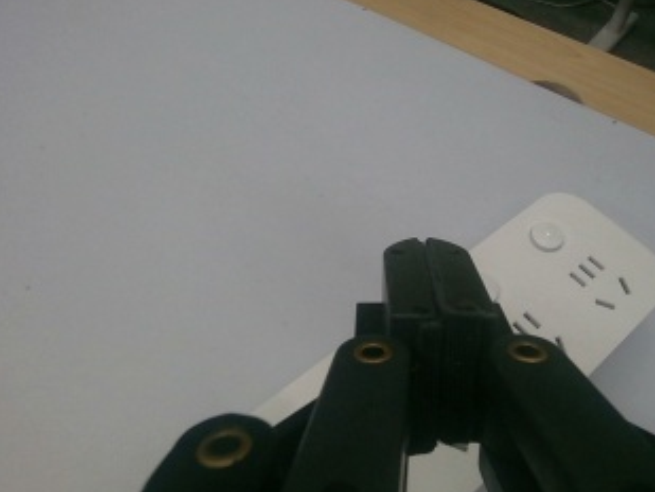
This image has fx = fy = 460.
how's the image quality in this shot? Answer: it's a bit soft and grainy, with fairly dim, flat lighting.
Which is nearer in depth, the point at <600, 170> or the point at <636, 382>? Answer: the point at <636, 382>
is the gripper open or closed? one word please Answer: closed
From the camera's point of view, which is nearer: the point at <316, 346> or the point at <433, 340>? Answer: the point at <433, 340>
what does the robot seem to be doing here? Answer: it seems to be reaching over a white power strip on a table, maybe to press a button or work with a socket.
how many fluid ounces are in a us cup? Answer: 8 fluid ounces
